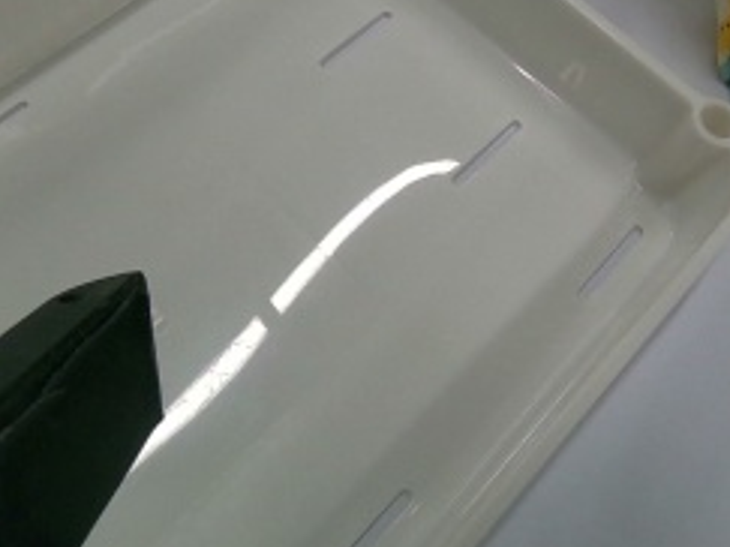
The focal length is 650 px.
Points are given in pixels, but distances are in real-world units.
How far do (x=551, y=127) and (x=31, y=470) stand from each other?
20.0cm

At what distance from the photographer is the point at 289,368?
19.8 cm

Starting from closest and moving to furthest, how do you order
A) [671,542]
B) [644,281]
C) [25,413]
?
[25,413]
[671,542]
[644,281]

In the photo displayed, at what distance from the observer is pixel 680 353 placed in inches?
8.13

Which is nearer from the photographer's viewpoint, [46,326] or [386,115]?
[46,326]

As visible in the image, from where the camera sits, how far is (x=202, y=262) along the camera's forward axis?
0.205m

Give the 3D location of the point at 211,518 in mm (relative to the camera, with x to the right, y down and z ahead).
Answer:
(-42, 68, 185)

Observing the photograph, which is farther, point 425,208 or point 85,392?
point 425,208

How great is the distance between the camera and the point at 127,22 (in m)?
0.227

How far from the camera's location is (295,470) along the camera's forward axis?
0.622 feet

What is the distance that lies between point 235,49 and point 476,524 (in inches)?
6.75

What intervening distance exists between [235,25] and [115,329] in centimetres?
17.8

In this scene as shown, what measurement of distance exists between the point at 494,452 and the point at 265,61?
150 millimetres

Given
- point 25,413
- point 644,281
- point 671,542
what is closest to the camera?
point 25,413

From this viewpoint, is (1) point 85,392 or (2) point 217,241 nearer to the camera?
(1) point 85,392

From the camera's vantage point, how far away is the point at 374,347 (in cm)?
20.1

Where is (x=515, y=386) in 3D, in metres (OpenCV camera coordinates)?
(0.046, 0.035, 0.200)

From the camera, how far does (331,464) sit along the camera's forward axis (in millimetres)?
190

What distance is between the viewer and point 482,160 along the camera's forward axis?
220 millimetres

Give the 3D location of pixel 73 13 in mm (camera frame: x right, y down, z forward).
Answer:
(-97, -86, 217)

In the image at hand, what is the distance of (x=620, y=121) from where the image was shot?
0.217 meters

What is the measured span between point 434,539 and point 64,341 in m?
0.141

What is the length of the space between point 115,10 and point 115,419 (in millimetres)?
190
